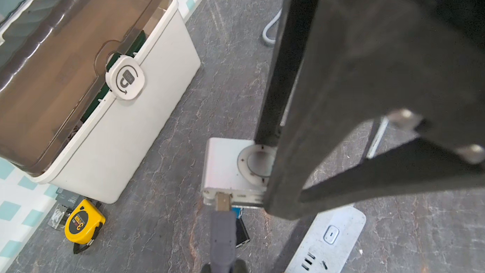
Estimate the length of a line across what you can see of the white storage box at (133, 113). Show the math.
Actual span ≈ 30.3 cm
Edge pixels: (72, 191), (191, 41)
Apparent span = √((191 − 72)² + (191 − 41)²) = 191 px
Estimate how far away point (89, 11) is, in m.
0.286
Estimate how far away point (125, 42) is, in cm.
32.4
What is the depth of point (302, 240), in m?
0.287
